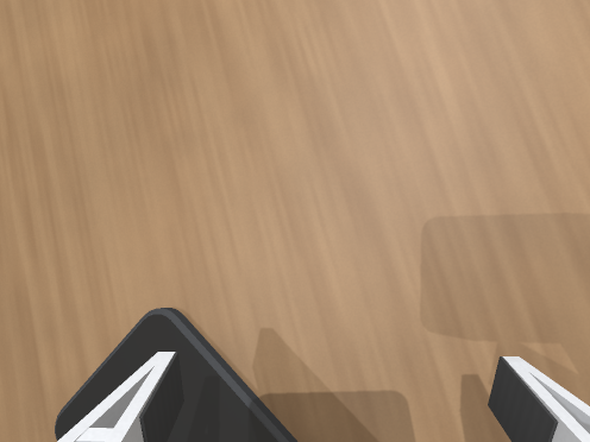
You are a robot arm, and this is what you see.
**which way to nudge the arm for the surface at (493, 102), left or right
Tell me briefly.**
From what I can see, right.

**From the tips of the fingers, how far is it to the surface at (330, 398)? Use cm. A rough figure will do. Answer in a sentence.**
I'd put it at 4 cm.

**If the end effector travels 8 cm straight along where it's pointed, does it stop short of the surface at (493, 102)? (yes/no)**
No

